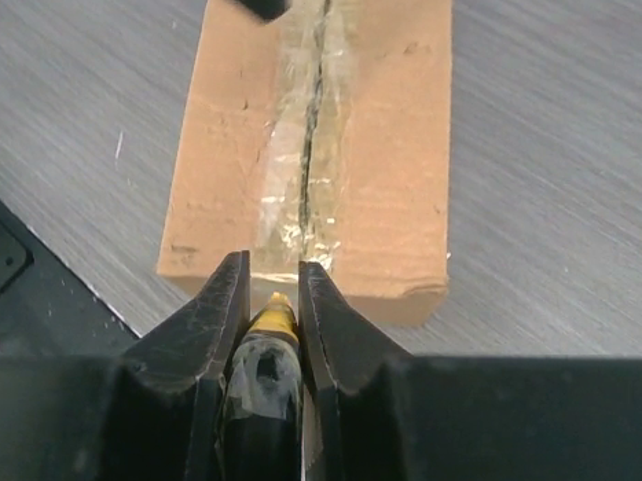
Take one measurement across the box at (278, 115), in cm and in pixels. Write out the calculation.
True span ≈ 16.0 cm
Edges: (185, 113), (448, 120)
Apparent span = √((448 − 185)² + (120 − 113)²) = 263 px
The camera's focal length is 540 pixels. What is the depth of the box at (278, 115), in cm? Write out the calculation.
Depth = focal length × true span ÷ apparent span = 540 × 16.0 ÷ 263 = 32.9 cm
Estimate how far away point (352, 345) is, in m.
0.086
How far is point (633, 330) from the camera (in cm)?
35.9
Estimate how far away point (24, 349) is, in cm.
40.5
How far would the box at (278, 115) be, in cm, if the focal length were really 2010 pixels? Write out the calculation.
Depth = focal length × true span ÷ apparent span = 2010 × 16.0 ÷ 263 = 122.3 cm
